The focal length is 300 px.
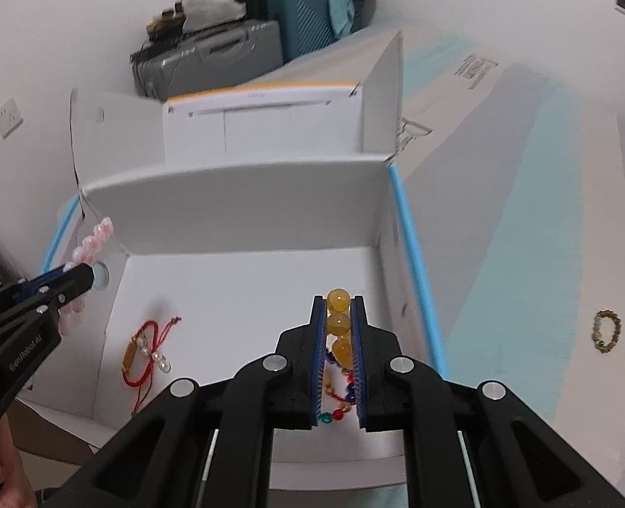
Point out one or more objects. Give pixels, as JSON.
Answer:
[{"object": "brown bead bracelet", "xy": [607, 329]}, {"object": "yellow amber bead bracelet", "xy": [338, 323]}]

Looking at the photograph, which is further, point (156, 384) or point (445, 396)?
point (156, 384)

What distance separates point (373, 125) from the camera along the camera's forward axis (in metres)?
0.340

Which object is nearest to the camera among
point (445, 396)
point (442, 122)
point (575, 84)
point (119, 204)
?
point (445, 396)

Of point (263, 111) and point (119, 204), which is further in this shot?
point (263, 111)

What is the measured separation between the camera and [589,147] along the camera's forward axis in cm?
45.5

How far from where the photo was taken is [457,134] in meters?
0.485

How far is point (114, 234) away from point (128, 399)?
0.194m

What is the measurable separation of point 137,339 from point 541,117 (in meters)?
0.919

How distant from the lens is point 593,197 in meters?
0.362

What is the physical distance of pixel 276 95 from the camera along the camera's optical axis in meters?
0.417

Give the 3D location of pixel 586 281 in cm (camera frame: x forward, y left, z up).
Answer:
(26.6, -35.7, -4.5)

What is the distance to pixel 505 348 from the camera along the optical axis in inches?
9.42

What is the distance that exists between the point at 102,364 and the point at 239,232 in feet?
0.757

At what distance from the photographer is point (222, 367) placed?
26.1 cm

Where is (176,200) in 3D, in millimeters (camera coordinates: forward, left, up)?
(271, 137, 51)

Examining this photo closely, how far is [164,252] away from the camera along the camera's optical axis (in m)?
0.340

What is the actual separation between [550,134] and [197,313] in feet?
2.550
